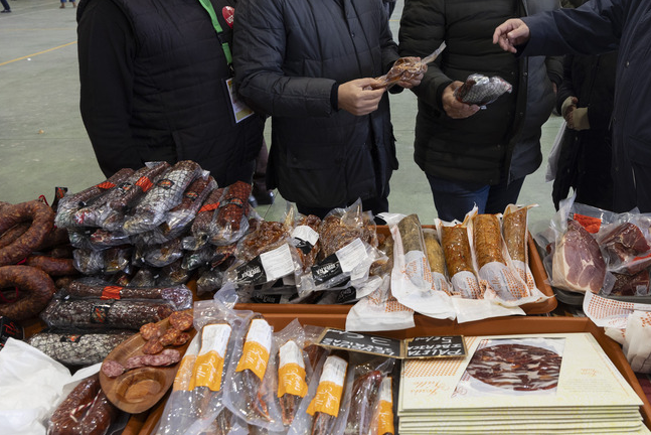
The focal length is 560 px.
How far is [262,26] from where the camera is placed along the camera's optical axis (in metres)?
2.01

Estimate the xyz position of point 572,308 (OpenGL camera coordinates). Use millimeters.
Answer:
(651, -240, -1416)

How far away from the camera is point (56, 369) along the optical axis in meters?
1.39

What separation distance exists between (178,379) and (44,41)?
39.8 feet

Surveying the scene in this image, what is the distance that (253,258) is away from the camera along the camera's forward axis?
5.13 feet

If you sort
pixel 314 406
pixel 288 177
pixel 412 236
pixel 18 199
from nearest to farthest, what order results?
pixel 314 406 → pixel 412 236 → pixel 288 177 → pixel 18 199

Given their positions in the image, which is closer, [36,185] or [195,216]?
[195,216]

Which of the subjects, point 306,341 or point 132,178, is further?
point 132,178

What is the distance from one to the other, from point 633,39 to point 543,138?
3643mm

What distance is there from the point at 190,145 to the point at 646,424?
1.87 meters

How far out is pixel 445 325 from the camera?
1.35 meters

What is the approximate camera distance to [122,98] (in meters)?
2.21

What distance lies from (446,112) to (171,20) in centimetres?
112

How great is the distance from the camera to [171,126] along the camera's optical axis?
2324 mm

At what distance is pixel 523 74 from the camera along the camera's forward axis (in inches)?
85.2

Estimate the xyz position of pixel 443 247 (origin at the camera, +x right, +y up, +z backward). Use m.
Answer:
(0.35, -0.09, -1.62)

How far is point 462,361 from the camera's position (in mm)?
1232

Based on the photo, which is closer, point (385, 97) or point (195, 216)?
point (195, 216)

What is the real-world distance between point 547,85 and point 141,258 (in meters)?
1.85

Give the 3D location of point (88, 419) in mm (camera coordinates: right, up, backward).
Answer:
(-450, -386, -1234)

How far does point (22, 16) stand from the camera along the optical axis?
15722 mm

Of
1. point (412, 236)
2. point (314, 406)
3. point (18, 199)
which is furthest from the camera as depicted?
point (18, 199)

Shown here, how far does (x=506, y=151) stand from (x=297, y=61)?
3.19 ft
